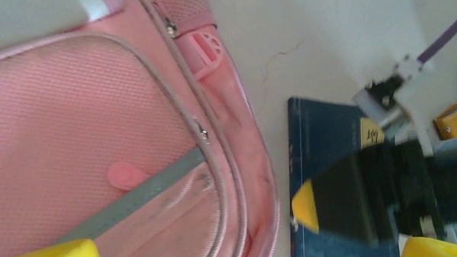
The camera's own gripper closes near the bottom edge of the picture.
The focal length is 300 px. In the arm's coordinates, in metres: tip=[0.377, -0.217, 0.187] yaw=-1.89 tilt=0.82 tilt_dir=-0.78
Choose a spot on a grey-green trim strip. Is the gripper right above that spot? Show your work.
Grey-green trim strip: pixel (156, 184)
Spot straight below the gripper: (190, 242)
Gap right in the picture: about -0.018 m
Gap up in the picture: about 0.030 m
Picture right, in the arm's axes = (cos(yaw), sin(yaw)) = (cos(-1.89), sin(-1.89)) = (-0.314, -0.949)
Picture up, in the arm's axes = (-sin(yaw), cos(yaw)) = (0.949, -0.314)
Move = gap right * picture right + gap up * picture up = -0.018 * (-0.314, -0.949) + 0.030 * (0.949, -0.314) = (0.034, 0.008) m
Target = tip + move = (0.377, -0.217) + (0.034, 0.008) = (0.411, -0.209) m
Distance to move = sqrt(0.034^2 + 0.008^2) = 0.035 m
Lined up (within 0.02 m)? 0.035 >= 0.02, so no
